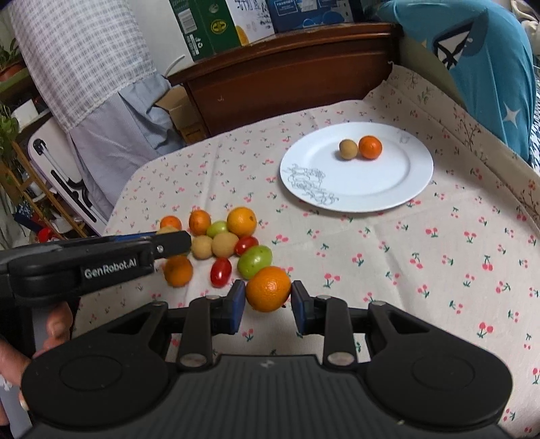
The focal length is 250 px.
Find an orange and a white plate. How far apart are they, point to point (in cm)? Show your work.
Orange: pixel (269, 288), depth ≈ 13.7 cm
White plate: pixel (314, 171), depth ≈ 32.4 cm
Offset across the image ≈ 12.4 cm
Depth offset = 32.4 − 13.7 = 18.7 cm
Distance = √(offset across the image² + depth offset²) = √(12.4² + 18.7²) = 22.4 cm
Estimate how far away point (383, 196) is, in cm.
25.0
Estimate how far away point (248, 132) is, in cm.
46.8
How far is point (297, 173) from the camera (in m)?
0.32
